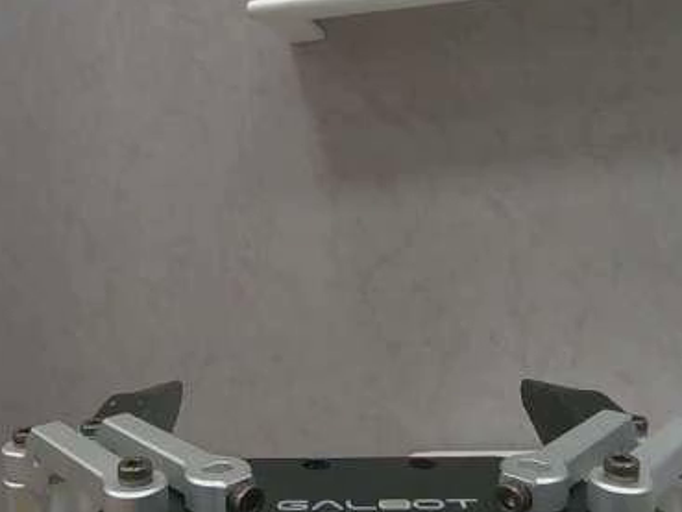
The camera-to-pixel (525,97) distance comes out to 595 mm.
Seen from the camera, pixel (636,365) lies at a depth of 613 mm.
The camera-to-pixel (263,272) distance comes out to 651 mm.
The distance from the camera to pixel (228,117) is 636 mm.
